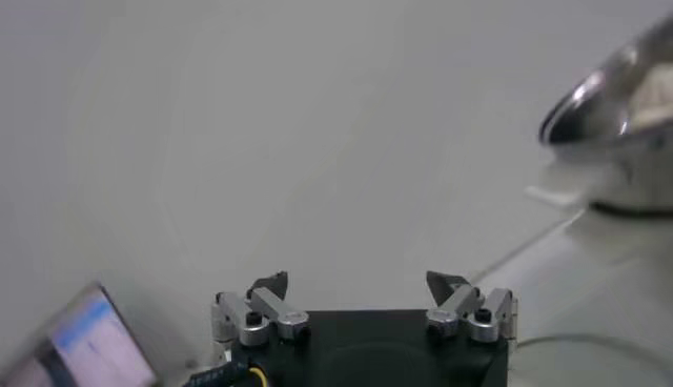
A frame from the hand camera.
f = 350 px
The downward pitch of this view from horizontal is 2 degrees.
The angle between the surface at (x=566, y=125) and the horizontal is 68 degrees.
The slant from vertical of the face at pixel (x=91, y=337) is 14 degrees.
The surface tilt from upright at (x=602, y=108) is 21 degrees.
